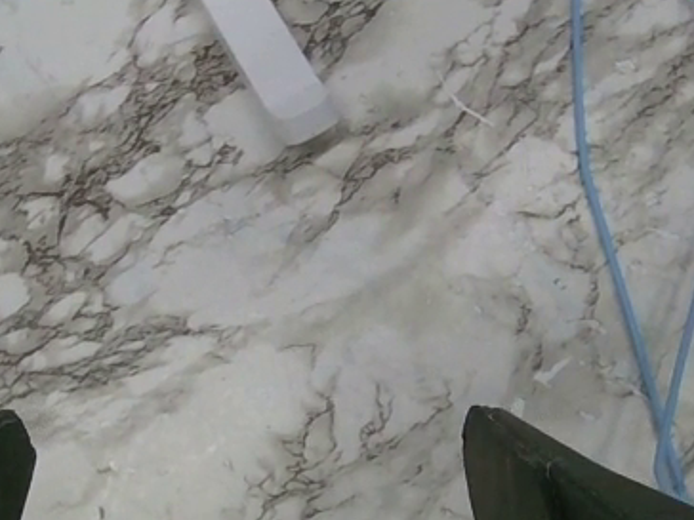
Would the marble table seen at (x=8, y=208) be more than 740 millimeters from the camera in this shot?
Nope
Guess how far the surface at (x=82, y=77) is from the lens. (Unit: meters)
0.38 meters
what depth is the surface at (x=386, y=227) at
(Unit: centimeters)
37 centimeters
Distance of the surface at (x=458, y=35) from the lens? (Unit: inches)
15 inches
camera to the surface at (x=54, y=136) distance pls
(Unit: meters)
0.38 meters
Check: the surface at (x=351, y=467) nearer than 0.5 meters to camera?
Yep
